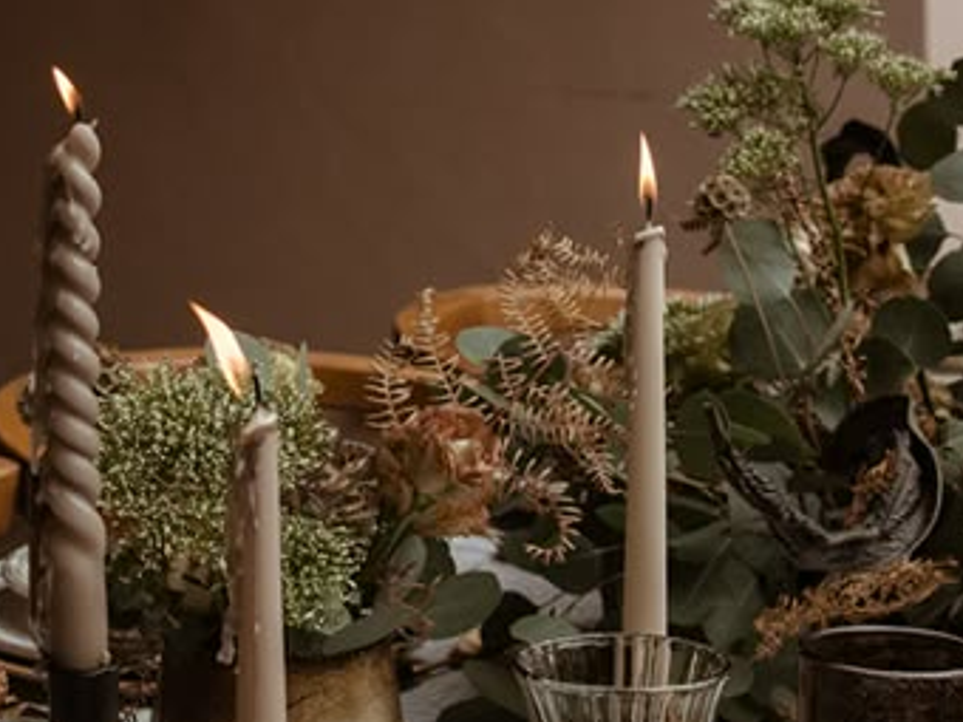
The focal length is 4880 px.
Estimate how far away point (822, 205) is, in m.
2.44
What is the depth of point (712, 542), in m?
2.32
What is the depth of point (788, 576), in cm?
233.2
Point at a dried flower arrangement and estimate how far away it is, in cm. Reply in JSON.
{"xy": [896, 377], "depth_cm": 238.8}
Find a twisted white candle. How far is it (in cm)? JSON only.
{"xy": [69, 400], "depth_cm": 178.1}
